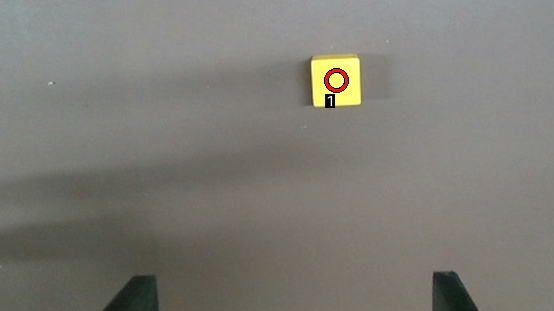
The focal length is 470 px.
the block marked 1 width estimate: 5.4 cm
